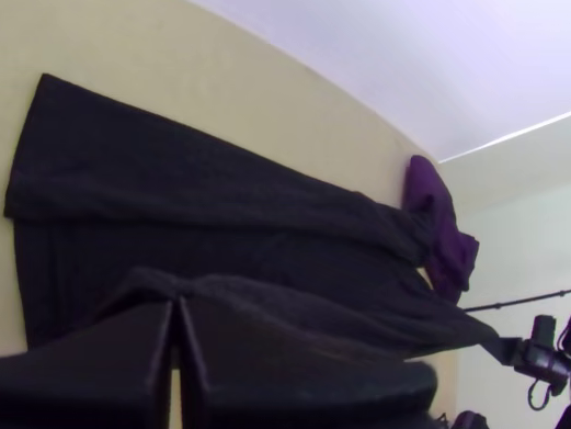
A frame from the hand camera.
estimated 3D distance, point column 140, row 156 to point column 208, row 116	11.3 centimetres
depth reading for point column 469, row 131	112.6 centimetres
depth reading for point column 296, row 164	51.2 centimetres
point column 400, row 337 z-depth	59.0 centimetres
